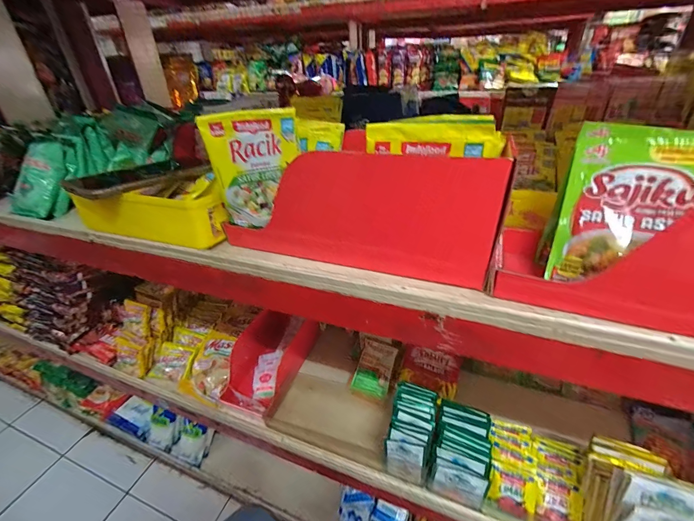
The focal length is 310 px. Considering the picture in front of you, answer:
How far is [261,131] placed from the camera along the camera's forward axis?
321 millimetres

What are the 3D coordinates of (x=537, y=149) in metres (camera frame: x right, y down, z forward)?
(0.302, -0.176, 0.499)

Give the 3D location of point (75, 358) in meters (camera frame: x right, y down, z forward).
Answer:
(-0.677, 0.244, 0.783)

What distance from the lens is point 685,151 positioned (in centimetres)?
26.0

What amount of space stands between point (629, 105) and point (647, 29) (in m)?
1.278

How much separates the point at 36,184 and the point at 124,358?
1.285 ft

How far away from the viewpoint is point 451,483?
47.0 cm

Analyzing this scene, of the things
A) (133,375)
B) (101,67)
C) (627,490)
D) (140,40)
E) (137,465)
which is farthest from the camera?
(137,465)

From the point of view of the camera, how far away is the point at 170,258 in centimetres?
40.0

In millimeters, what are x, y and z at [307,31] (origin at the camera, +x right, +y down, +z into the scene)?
(-209, -1226, 1685)

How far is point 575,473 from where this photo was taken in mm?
472

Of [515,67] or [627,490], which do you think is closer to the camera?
[627,490]

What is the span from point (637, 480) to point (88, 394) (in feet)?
4.577

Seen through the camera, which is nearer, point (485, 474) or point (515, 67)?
point (485, 474)

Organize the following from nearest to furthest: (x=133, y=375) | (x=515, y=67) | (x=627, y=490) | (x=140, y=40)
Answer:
(x=627, y=490), (x=133, y=375), (x=140, y=40), (x=515, y=67)

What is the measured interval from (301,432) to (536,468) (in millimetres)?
389

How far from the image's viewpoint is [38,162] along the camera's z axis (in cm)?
51.7

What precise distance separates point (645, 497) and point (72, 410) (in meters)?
1.450

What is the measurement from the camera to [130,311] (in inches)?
29.29

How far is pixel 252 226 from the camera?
372 mm

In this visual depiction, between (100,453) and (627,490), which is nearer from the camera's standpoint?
(627,490)

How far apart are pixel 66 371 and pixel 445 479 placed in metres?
1.212

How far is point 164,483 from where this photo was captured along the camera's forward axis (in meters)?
0.965
